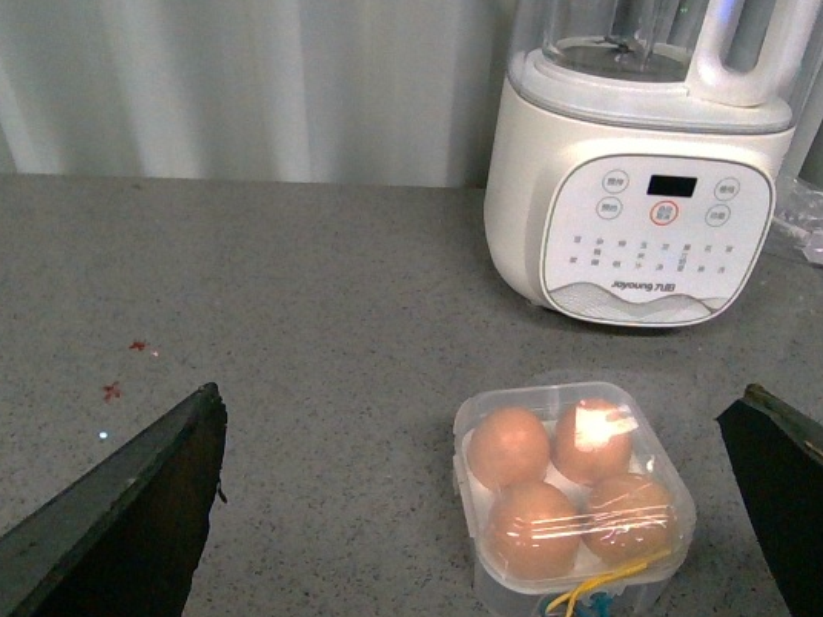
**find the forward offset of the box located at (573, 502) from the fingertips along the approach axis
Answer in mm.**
123

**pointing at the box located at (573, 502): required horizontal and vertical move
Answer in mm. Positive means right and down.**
[65, 172]

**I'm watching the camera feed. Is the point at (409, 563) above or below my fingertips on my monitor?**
below

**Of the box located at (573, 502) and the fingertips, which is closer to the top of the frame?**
the fingertips

